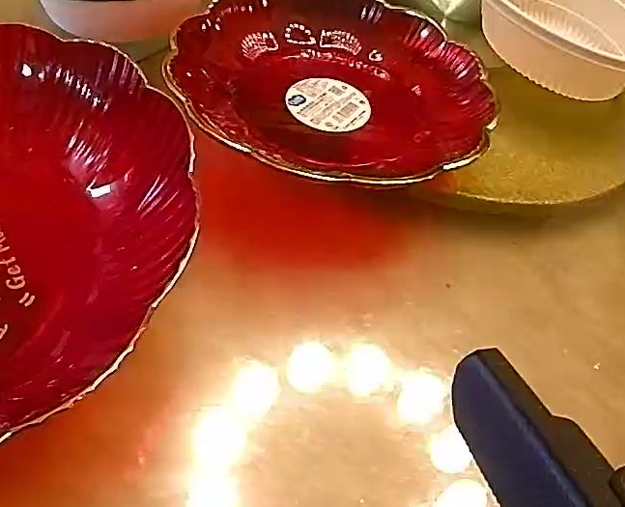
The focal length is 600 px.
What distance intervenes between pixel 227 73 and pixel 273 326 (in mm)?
127

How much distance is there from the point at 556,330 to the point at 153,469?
0.645 feet

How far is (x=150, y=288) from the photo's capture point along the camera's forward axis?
18.1 centimetres

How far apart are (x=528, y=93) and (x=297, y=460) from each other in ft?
0.89

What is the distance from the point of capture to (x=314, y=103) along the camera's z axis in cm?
29.5

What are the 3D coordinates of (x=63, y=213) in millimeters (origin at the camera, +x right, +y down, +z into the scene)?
(-99, -15, 223)

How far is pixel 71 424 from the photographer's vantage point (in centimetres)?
21.0

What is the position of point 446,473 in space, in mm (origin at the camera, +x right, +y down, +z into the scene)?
(57, 89, 227)

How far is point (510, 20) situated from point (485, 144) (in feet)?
0.35

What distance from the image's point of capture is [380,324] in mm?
264

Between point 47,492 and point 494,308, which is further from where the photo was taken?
point 494,308

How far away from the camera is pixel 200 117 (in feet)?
0.78

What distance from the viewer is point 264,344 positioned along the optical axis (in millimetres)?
248

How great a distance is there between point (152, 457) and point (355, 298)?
0.11 meters

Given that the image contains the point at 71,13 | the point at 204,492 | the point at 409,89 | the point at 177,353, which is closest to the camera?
the point at 204,492

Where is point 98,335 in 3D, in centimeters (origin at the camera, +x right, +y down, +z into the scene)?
(-6.6, 2.7, 17.8)

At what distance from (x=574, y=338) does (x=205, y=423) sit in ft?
0.59

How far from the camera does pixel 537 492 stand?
0.09 meters

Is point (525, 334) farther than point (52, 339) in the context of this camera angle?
Yes

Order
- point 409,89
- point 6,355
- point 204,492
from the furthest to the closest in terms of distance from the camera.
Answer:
point 409,89 → point 204,492 → point 6,355

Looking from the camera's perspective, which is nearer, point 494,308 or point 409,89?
point 494,308

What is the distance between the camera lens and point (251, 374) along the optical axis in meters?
0.24

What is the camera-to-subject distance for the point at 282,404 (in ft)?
0.77
